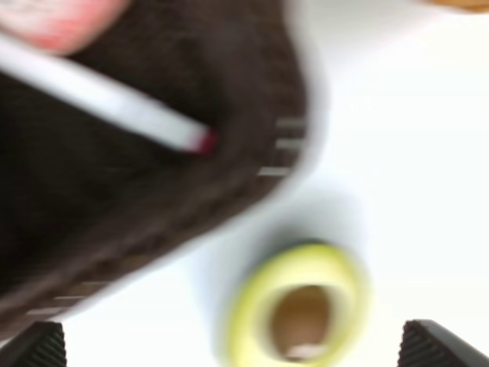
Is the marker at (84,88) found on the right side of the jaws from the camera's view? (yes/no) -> no
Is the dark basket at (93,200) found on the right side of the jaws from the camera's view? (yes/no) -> no
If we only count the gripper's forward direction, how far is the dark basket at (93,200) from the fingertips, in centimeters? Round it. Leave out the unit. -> 14
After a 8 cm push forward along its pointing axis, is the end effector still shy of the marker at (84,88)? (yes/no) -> yes
